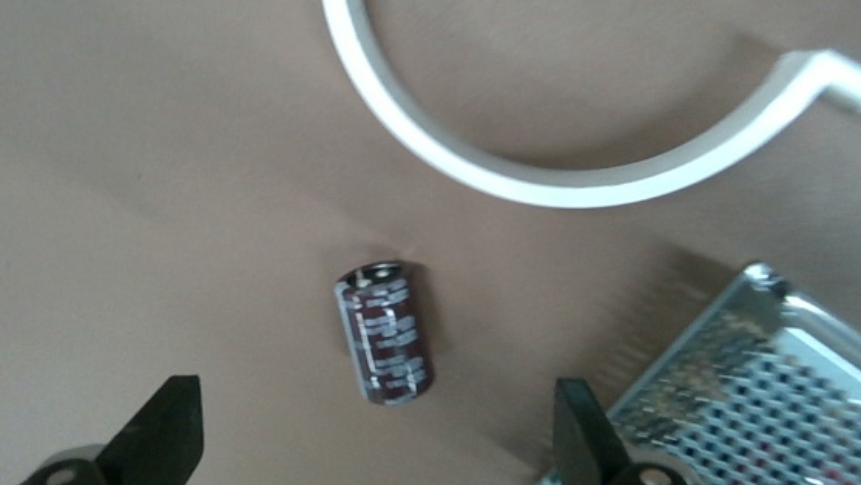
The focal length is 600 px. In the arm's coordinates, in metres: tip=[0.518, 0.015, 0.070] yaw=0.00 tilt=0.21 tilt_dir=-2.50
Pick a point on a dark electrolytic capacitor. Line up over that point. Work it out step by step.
Dark electrolytic capacitor: pixel (374, 294)
Going straight down, the gripper lands at: (412, 323)
Offset right in the picture ≈ -0.014 m
Offset up in the picture ≈ 0.012 m
Picture right, in the arm's axes = (cos(yaw), sin(yaw)) = (cos(0.00), sin(0.00)) = (1.000, 0.000)
Picture up, in the arm's axes = (-sin(yaw), cos(yaw)) = (0.000, 1.000)
Move = offset right * picture right + offset up * picture up = -0.014 * (1.000, 0.000) + 0.012 * (0.000, 1.000) = (-0.014, 0.012) m
New position = tip + move = (0.518, 0.015) + (-0.014, 0.012) = (0.504, 0.027) m
Length of the move = sqrt((-0.014)^2 + 0.012^2) = 0.018 m
Lined up to begin with (within 0.02 m)? 0.018 < 0.02, so yes
